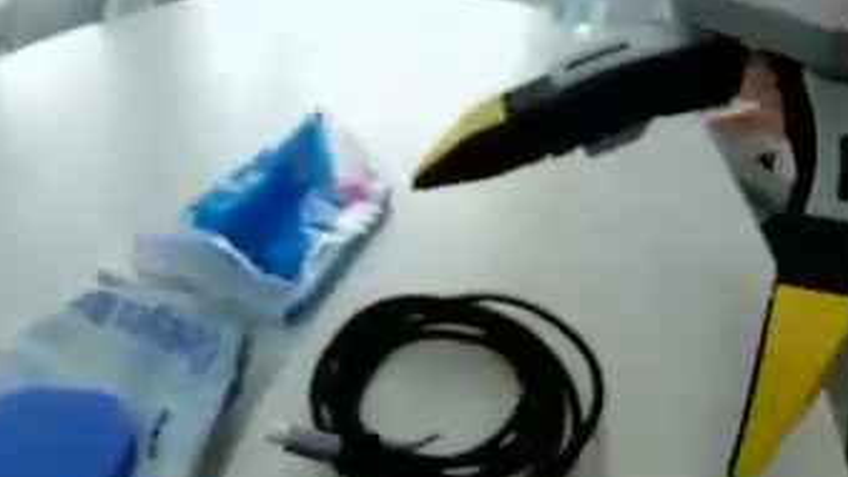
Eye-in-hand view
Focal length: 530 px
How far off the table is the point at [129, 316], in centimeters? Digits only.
1.7
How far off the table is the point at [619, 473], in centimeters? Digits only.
0.0
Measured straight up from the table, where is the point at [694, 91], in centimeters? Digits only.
12.4
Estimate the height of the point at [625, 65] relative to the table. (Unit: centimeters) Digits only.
12.6
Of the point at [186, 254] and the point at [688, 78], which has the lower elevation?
point at [186, 254]
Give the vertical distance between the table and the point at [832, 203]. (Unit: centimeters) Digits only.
12.4
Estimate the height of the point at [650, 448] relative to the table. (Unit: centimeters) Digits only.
0.0
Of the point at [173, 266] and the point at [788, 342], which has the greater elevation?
point at [788, 342]
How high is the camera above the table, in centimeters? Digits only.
16.1
